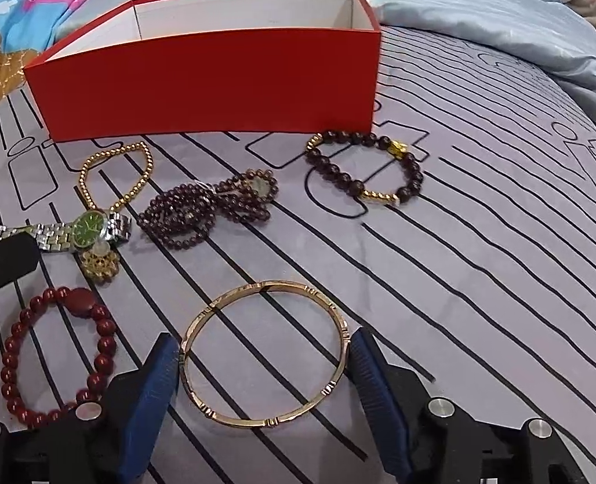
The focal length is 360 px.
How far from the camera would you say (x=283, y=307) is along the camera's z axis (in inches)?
5.38

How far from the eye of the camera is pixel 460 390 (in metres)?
0.113

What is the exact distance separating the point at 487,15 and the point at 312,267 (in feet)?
1.537

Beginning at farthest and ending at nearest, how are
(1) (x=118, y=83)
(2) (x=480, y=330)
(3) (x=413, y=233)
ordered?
(1) (x=118, y=83) → (3) (x=413, y=233) → (2) (x=480, y=330)

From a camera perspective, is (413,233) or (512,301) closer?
(512,301)

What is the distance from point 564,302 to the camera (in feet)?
0.432

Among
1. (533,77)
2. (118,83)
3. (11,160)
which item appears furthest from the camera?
(533,77)

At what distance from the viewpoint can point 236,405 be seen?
0.366 ft

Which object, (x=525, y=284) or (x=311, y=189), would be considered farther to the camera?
(x=311, y=189)

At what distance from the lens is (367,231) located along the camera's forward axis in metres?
0.160

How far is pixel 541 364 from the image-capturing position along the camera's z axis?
11.5 centimetres

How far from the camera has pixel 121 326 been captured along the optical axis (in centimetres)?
13.0

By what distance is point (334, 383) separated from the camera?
0.382 feet

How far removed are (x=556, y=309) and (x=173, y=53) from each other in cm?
22.9

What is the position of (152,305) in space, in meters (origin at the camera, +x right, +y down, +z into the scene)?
(-0.059, 0.026, 0.136)

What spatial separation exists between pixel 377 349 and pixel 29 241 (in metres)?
0.148

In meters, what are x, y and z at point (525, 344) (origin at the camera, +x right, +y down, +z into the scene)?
(0.094, 0.040, 0.122)

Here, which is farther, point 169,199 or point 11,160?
point 11,160

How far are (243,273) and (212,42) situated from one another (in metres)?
0.120

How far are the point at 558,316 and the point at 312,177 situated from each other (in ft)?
0.457

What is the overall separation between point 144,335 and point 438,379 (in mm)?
112

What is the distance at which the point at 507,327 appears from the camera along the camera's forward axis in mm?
127

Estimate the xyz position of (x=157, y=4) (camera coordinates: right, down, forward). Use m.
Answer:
(-0.137, -0.246, 0.289)
